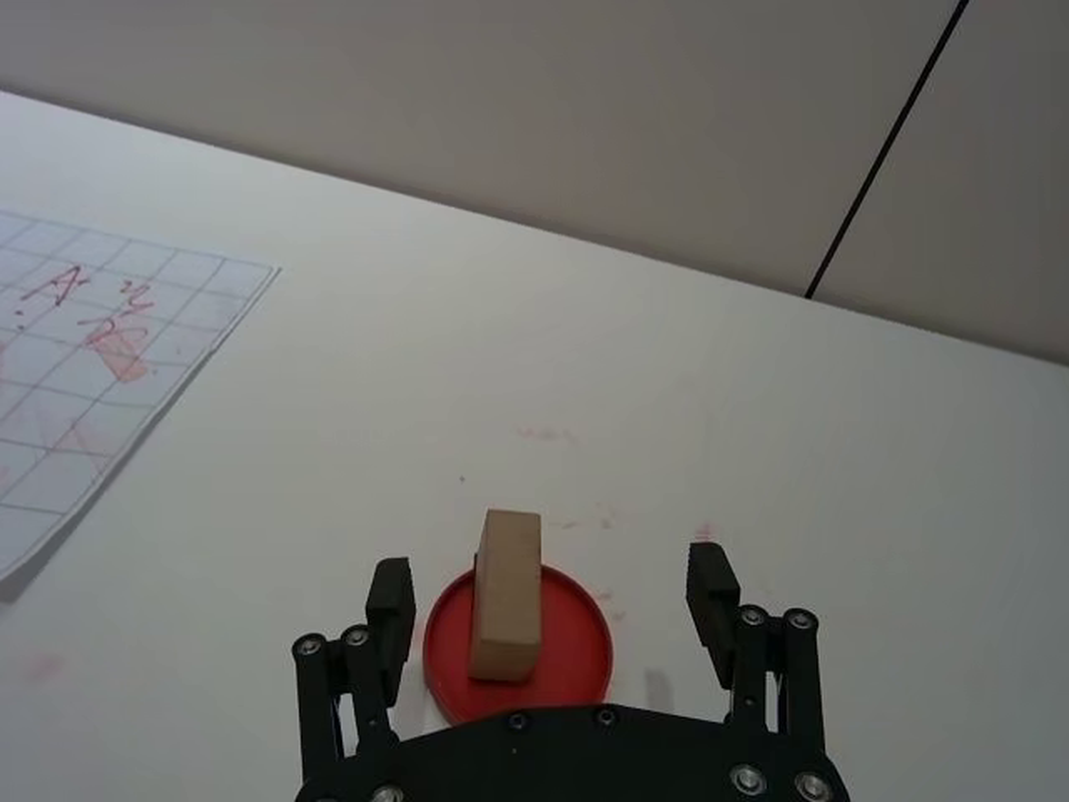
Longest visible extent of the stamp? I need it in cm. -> 5.5
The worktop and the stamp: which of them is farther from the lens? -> worktop
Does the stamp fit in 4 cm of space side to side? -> yes
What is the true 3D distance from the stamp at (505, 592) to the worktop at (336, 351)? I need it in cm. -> 16.2
